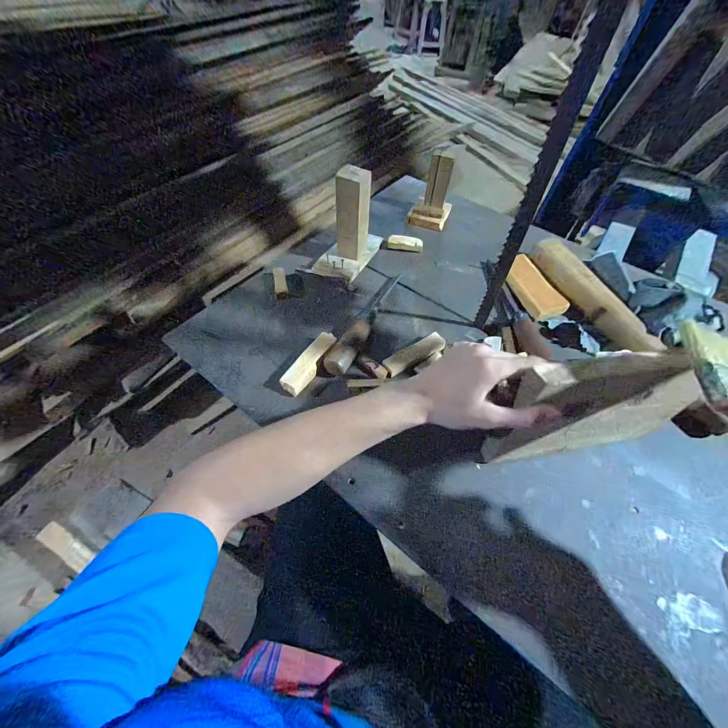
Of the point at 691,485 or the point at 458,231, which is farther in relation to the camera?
the point at 458,231

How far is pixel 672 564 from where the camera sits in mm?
315

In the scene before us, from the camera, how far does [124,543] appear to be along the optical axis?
25.0cm

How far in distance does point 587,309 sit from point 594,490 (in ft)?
0.91

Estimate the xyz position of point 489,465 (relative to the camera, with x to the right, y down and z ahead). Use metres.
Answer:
(0.149, 0.121, 0.363)

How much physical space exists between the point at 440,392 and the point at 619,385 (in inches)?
6.35

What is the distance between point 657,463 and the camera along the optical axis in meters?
0.36

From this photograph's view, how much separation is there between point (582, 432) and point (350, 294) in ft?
1.21

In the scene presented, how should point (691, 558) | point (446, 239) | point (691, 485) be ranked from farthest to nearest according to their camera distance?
point (446, 239) → point (691, 485) → point (691, 558)

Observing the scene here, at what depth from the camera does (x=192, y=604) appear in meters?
0.25

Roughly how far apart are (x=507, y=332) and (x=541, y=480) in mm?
218

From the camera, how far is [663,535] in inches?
12.94

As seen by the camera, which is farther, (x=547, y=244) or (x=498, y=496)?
(x=547, y=244)

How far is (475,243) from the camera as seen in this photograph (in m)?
0.59

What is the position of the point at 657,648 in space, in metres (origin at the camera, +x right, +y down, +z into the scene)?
(0.266, 0.258, 0.278)

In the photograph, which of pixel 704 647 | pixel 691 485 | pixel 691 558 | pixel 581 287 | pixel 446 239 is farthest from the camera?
pixel 446 239

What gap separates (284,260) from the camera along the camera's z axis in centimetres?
53.4

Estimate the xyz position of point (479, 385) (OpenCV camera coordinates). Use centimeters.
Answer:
(10.6, 2.0, 28.2)

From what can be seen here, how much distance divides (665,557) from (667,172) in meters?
0.37

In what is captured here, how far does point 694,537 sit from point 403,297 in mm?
447

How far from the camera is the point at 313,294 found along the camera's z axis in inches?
19.95

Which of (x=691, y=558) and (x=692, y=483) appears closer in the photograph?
(x=691, y=558)

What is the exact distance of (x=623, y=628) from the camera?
28.8 centimetres
